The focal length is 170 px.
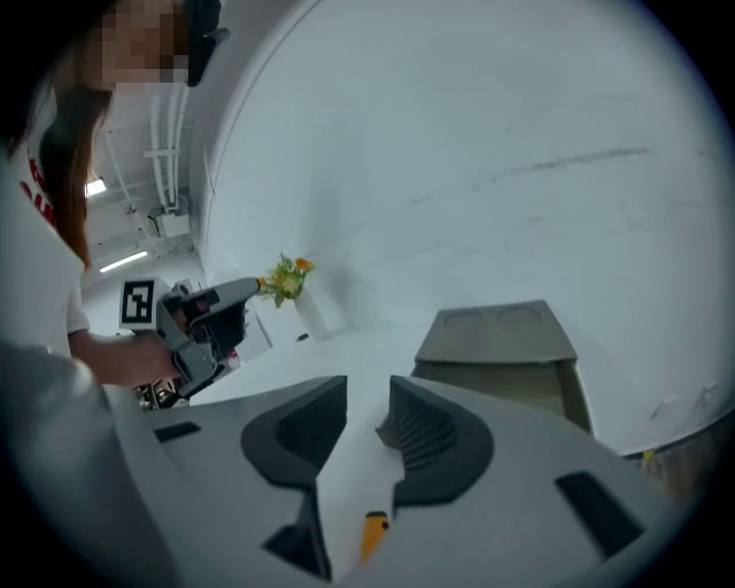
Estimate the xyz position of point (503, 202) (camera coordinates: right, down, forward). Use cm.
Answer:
(21.2, -14.2, 21.4)

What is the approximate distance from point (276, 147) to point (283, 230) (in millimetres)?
284

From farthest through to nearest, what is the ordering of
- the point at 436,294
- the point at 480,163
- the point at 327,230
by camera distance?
the point at 327,230, the point at 436,294, the point at 480,163

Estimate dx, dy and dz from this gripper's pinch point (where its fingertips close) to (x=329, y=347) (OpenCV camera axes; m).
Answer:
(-0.113, 0.112, 0.400)

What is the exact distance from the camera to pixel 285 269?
449 mm

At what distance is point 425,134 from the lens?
22.9cm

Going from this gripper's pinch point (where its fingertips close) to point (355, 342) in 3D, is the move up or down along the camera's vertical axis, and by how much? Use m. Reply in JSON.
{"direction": "down", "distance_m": 0.087}

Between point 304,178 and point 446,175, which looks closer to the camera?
point 446,175

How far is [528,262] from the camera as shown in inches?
8.96

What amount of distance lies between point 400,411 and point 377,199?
0.360 meters

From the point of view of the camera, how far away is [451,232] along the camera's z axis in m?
0.285

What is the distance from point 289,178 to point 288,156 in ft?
0.223

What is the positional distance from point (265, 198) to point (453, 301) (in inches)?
28.03

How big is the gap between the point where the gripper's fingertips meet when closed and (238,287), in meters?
0.205

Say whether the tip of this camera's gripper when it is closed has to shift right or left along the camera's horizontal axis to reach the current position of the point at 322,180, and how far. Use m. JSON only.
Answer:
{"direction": "left", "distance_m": 0.110}

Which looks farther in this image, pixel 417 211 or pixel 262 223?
pixel 262 223

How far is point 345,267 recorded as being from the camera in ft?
1.535

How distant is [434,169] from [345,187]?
7.98 inches

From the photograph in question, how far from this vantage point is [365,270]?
0.433 meters

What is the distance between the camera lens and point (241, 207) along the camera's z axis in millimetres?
697

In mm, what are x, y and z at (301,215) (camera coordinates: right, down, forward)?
(-202, -235, 480)

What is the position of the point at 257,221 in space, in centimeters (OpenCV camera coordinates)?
(-47.9, -31.2, 64.7)

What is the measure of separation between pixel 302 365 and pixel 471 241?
20.37 inches

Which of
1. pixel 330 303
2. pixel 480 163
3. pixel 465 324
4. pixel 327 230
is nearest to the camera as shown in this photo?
pixel 480 163

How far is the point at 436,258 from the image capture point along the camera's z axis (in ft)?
1.061

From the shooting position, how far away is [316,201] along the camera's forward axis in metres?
0.425

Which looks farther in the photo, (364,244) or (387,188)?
(364,244)
